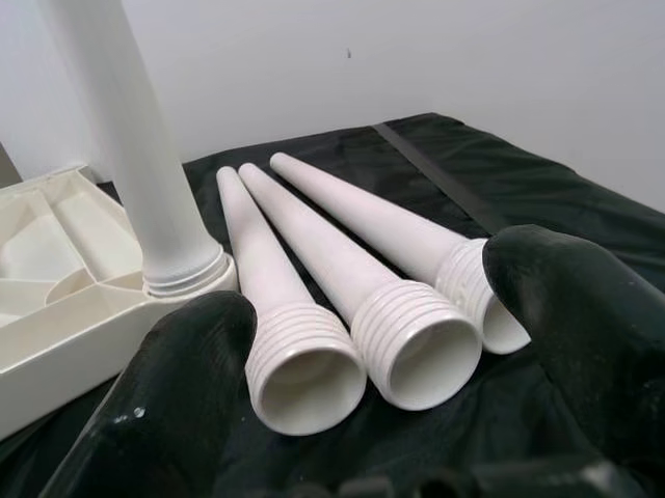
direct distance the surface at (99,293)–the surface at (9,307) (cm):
8.9
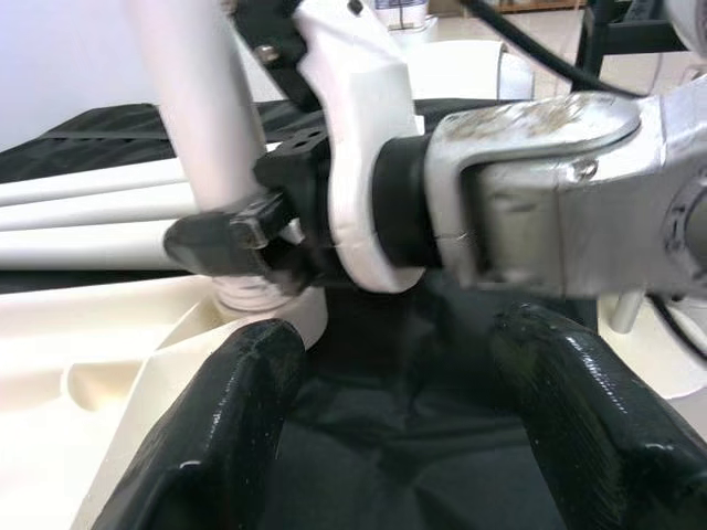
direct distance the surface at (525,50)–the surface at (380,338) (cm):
13.9
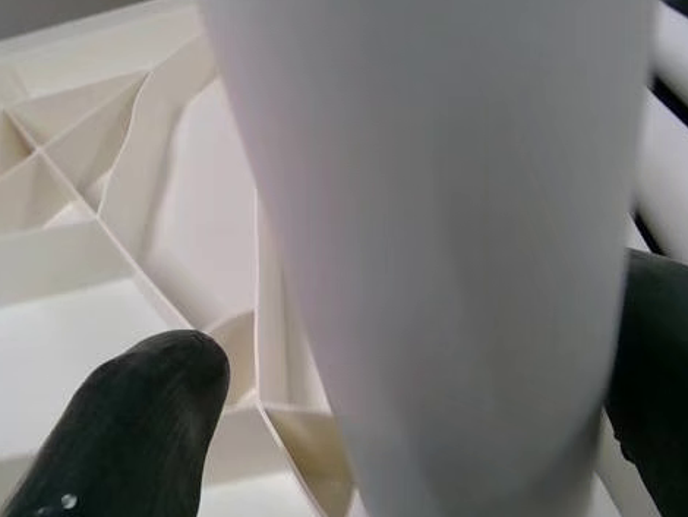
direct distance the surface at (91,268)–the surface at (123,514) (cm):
17.9
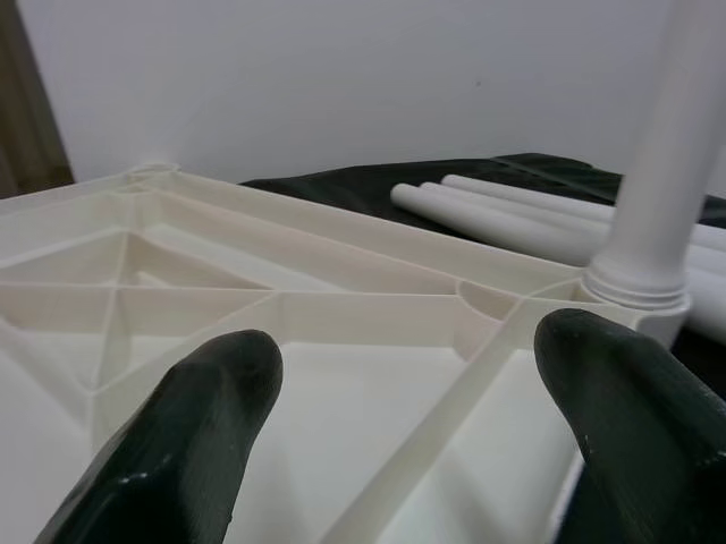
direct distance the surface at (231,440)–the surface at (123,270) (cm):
28.9
